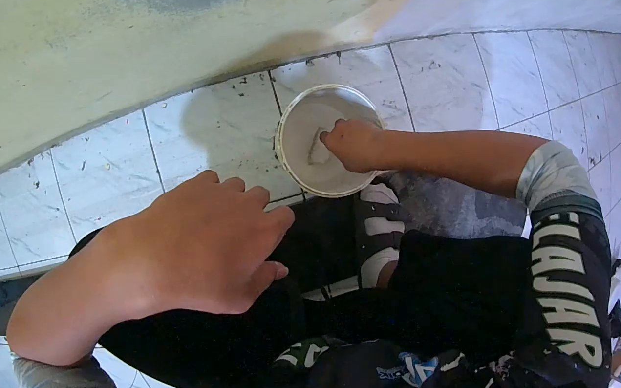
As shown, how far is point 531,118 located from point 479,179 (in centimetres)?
76.0

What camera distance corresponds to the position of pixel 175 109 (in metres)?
0.595

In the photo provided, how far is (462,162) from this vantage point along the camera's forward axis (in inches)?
12.11

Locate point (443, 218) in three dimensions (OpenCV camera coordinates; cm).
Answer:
(33.7, 6.7, 70.6)

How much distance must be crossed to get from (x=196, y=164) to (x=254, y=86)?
212 millimetres

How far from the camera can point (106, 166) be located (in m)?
0.584

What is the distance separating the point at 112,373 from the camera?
0.677 meters

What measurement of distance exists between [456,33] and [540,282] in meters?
0.758

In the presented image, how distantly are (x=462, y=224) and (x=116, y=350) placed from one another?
0.774m

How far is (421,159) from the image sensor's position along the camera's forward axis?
1.145 feet

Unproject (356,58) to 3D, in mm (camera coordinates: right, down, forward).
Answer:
(112, -311, 645)

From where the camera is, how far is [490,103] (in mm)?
732

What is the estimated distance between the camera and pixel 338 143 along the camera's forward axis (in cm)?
44.6

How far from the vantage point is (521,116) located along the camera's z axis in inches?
29.93

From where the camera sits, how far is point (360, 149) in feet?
1.372

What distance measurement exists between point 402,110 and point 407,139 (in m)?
0.355

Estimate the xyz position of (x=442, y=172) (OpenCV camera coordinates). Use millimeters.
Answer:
(159, -22, 335)

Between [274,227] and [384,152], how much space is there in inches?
9.26
